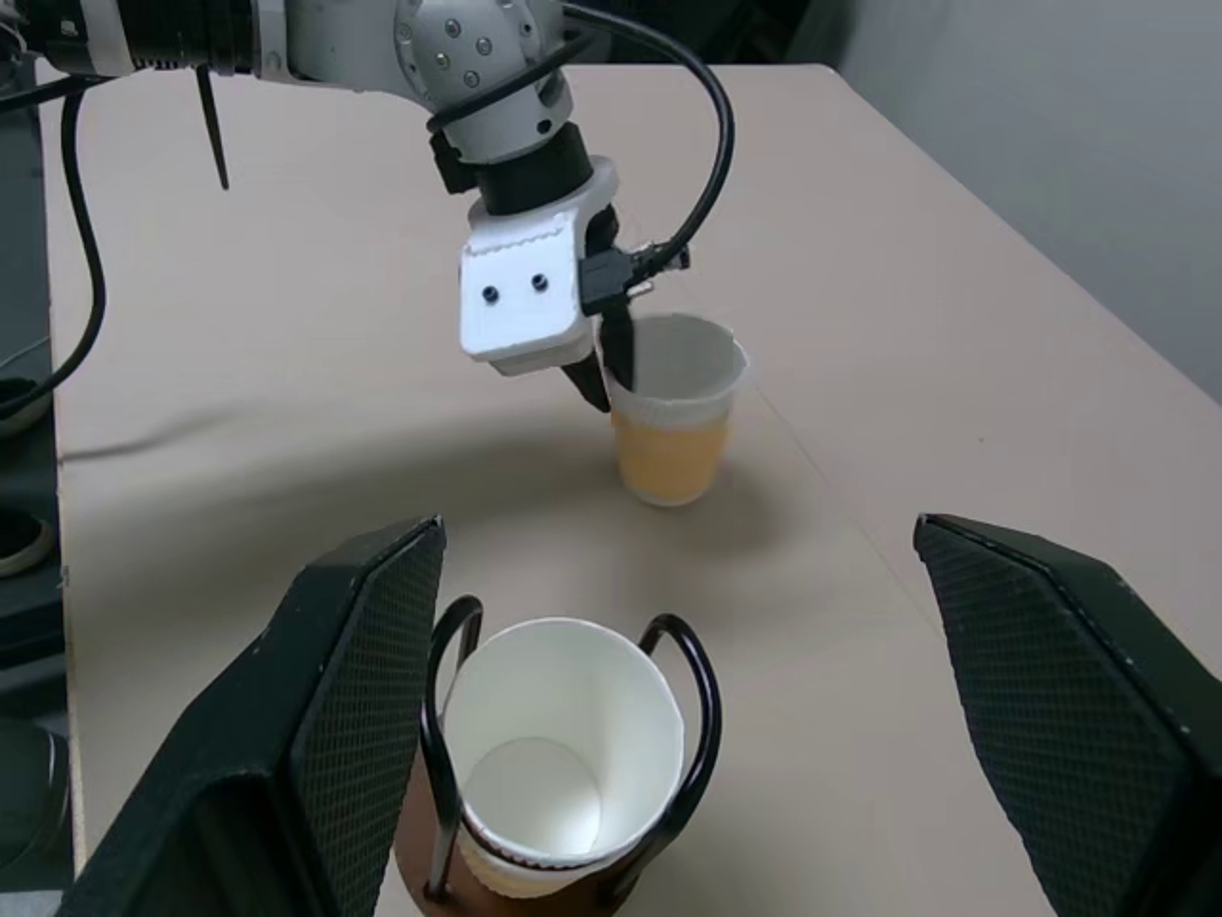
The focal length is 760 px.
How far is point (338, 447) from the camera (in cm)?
41.4
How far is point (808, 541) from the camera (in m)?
0.434
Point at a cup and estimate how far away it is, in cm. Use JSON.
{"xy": [673, 411], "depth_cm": 36.6}
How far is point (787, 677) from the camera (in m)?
0.374
